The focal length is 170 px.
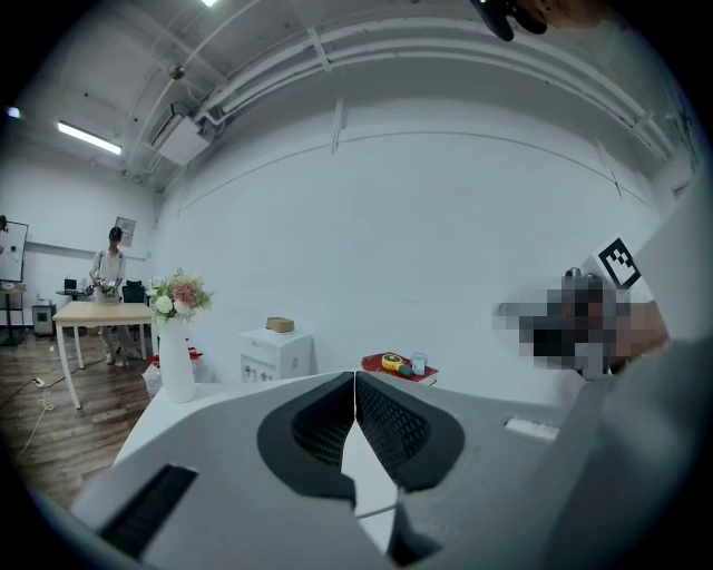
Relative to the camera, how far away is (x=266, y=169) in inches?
47.36

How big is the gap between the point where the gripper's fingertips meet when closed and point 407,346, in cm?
79.5

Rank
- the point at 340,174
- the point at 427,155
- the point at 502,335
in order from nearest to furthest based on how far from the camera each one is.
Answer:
the point at 502,335, the point at 427,155, the point at 340,174

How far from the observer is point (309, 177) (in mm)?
1058

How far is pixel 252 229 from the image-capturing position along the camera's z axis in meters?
1.184

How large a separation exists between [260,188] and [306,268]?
0.908 m

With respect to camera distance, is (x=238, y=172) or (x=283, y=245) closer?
(x=283, y=245)

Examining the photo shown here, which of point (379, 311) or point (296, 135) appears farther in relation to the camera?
point (296, 135)

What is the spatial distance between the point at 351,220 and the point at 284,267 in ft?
1.724

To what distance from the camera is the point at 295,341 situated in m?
0.810

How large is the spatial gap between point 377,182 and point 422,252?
0.511 m

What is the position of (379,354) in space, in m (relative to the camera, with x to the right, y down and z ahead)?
(0.114, 0.328, 0.781)

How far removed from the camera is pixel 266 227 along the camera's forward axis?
3.722ft

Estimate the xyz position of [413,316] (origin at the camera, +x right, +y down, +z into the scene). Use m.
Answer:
(0.293, 0.150, 0.820)

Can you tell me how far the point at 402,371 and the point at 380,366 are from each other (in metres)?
0.099

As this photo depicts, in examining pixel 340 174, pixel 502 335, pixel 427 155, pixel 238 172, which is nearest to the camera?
pixel 502 335

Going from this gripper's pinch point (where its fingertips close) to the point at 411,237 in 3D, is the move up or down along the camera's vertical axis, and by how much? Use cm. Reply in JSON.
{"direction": "up", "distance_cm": 31.4}

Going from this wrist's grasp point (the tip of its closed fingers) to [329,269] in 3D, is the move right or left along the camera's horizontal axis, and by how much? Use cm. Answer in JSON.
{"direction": "left", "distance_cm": 16.2}

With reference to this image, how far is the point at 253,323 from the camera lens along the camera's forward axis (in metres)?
1.120

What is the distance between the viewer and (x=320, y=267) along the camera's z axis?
984mm

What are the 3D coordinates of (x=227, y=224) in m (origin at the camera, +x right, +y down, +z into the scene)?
(-1.191, -0.587, 1.300)

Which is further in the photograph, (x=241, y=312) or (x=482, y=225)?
(x=241, y=312)

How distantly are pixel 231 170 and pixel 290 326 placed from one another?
190.0cm

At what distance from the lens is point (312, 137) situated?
3.581ft

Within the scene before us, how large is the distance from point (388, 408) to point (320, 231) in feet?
3.415

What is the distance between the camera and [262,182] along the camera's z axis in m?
1.203

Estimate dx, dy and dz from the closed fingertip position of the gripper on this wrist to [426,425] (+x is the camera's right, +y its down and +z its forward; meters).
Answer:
(0.018, -0.002, -0.061)
